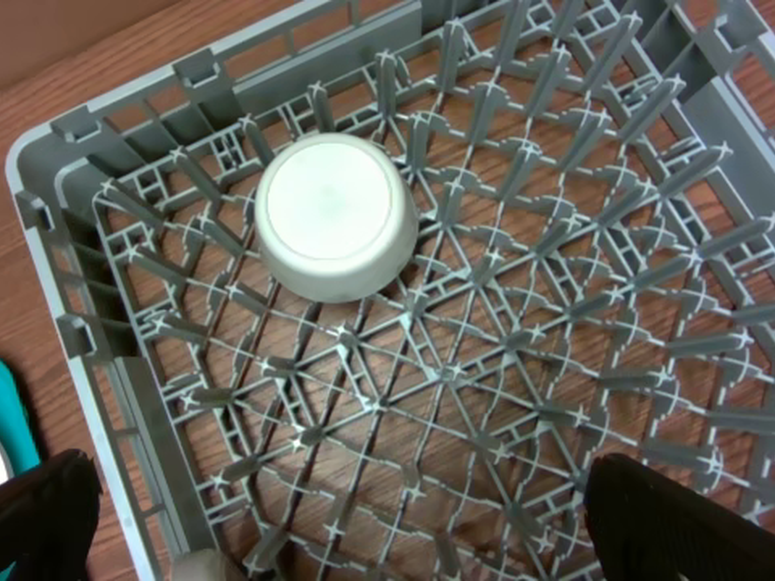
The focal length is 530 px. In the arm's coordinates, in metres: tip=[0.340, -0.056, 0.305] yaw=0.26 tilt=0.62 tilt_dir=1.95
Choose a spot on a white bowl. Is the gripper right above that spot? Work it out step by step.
White bowl: at (336, 212)
Spot straight below the gripper: (375, 411)
Error right in the image: about -0.022 m
Error up in the image: about 0.127 m
Image right, in the arm's axes = (cos(yaw), sin(yaw)) = (cos(0.26), sin(0.26)) = (0.966, 0.257)
Image up, in the arm's axes = (-sin(yaw), cos(yaw)) = (-0.257, 0.966)
Move = error right * image right + error up * image up = -0.022 * (0.966, 0.257) + 0.127 * (-0.257, 0.966) = (-0.054, 0.117) m
New position = tip + move = (0.340, -0.056) + (-0.054, 0.117) = (0.286, 0.061) m
Length of the move = sqrt((-0.054)^2 + 0.117^2) = 0.129 m
Lined up (within 0.02 m)? 0.129 >= 0.02, so no
